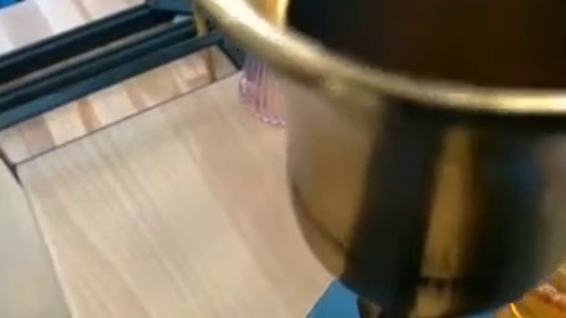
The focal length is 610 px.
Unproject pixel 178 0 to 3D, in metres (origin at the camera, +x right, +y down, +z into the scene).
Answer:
(-0.110, -0.169, 0.672)

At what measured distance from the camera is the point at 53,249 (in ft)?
1.046

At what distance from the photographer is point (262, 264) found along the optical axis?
29.9cm

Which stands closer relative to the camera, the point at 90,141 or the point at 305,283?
the point at 305,283

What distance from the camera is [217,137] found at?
1.177 ft

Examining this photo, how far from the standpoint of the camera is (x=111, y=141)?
365mm

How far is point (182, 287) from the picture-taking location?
0.295 metres

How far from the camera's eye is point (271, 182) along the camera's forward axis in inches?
13.08

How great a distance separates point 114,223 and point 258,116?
10.2 centimetres

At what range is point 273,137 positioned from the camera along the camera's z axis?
35.4 cm

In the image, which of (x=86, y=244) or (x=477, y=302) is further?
(x=86, y=244)

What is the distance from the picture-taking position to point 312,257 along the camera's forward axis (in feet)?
0.977

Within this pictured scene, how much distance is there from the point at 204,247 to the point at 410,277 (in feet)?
0.829

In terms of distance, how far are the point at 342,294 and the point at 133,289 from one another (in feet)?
0.756

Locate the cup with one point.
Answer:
[495,23]

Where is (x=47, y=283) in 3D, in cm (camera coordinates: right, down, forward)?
(-17.9, 9.6, 47.9)

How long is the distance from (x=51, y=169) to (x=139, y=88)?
0.899 ft

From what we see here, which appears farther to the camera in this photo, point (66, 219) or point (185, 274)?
point (66, 219)
